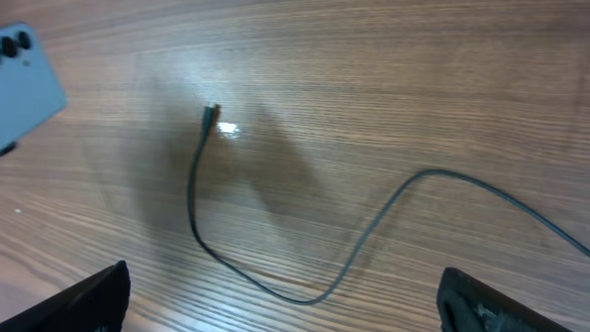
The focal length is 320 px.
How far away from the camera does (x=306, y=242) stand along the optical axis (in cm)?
33.1

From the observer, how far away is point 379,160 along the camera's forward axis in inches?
12.24

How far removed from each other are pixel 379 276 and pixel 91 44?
19.74 inches

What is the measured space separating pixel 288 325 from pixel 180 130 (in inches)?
10.13

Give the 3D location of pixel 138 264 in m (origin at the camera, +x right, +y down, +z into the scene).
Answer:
(-0.203, 0.127, 0.406)

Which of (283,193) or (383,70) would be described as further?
(283,193)

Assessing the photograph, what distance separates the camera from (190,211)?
38.1 centimetres

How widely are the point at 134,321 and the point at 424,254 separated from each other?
0.363m

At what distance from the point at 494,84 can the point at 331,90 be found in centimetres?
14.5

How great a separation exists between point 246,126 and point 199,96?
0.257 feet

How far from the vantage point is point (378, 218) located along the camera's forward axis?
30.7cm

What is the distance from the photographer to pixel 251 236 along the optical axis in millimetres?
352

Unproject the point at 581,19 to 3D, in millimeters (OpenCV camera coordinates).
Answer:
(230, -118, 264)

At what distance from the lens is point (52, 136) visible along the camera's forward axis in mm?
479

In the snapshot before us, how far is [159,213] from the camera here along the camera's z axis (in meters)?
0.398

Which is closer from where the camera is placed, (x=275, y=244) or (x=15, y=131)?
(x=15, y=131)

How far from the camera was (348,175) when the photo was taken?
32.0 cm

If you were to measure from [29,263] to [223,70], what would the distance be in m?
0.435

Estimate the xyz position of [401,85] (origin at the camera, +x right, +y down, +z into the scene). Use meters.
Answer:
(0.101, -0.076, 0.308)

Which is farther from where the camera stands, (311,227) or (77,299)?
(311,227)

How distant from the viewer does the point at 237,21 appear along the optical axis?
0.376 metres

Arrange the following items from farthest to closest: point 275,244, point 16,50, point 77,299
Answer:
1. point 275,244
2. point 16,50
3. point 77,299

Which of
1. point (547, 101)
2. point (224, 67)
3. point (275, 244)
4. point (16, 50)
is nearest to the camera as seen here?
point (16, 50)
